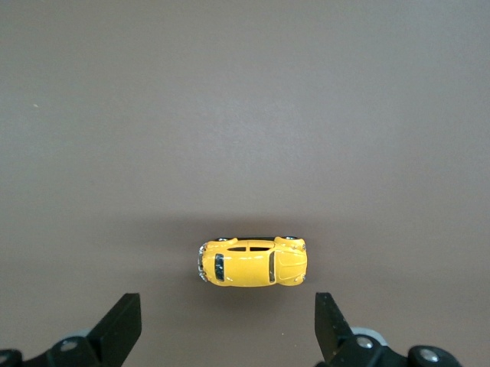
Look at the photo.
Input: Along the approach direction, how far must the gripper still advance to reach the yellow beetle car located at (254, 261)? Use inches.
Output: Roughly 4.4 inches
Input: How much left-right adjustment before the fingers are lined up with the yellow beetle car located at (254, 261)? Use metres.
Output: Right by 0.017 metres
